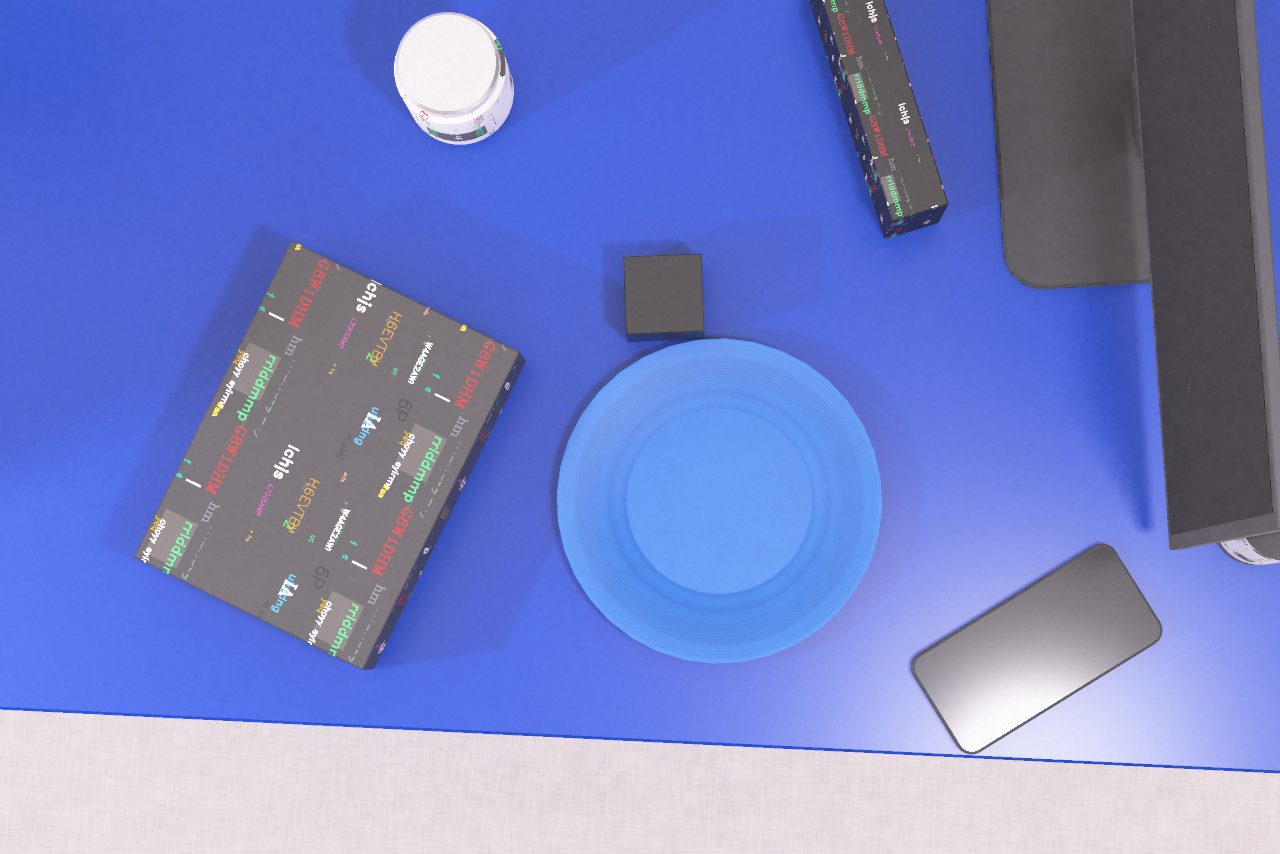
Prompt: How far is the plate at (719,501) located from the phone at (1036,649)? No need to be exact.
Response: 0.2 m

Prompt: Planning a pinch grasp: is the block at (663,297) narrower than the 0.1 m finger gap? Write 1 for yes and 0 for no.
Response: 1

Prompt: Measured side to side, is the plate at (719,501) larger than 0.46 m? Write 1 for yes and 0 for no.
Response: 0

